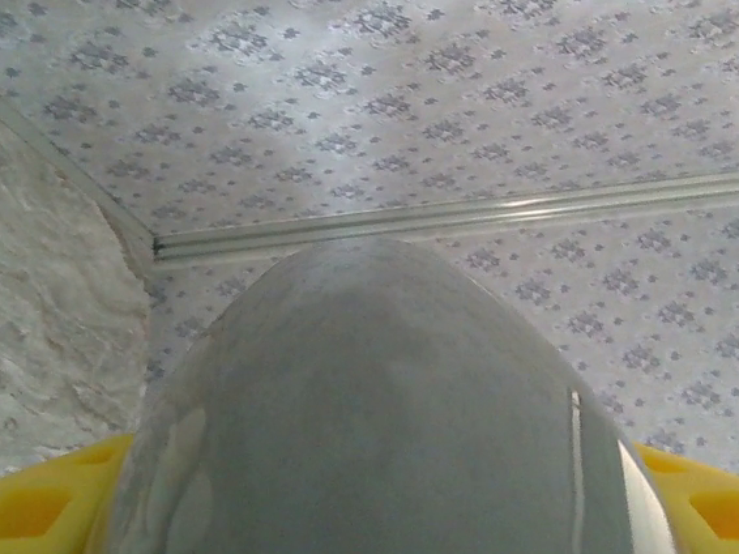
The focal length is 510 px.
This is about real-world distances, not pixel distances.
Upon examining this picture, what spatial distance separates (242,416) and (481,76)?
540 mm

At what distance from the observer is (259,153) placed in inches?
24.59

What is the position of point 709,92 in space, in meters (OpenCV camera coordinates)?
(0.396, -0.215, 0.590)

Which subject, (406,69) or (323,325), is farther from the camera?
(406,69)

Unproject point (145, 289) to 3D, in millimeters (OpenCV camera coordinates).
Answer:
(-312, 17, 710)

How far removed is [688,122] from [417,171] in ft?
1.141

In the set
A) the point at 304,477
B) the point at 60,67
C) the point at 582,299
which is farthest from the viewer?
the point at 582,299

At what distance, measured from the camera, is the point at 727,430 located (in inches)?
26.67

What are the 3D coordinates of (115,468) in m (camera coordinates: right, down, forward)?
(-0.039, 0.029, 0.078)

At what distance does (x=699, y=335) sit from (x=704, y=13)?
439 mm

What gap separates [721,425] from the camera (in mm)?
681

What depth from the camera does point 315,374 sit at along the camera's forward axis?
0.213 feet

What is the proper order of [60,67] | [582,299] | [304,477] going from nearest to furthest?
[304,477] < [60,67] < [582,299]

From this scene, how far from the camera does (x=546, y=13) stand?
1.525ft

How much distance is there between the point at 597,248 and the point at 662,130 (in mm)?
194

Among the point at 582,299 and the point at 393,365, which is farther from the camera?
the point at 582,299

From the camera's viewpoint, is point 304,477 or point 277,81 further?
point 277,81

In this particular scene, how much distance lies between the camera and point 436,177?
0.712 metres

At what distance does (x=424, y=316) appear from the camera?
74 millimetres

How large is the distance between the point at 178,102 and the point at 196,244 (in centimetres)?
31.3

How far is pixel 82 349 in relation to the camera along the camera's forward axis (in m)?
0.550

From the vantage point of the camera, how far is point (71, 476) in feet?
0.247

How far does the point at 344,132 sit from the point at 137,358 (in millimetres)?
394
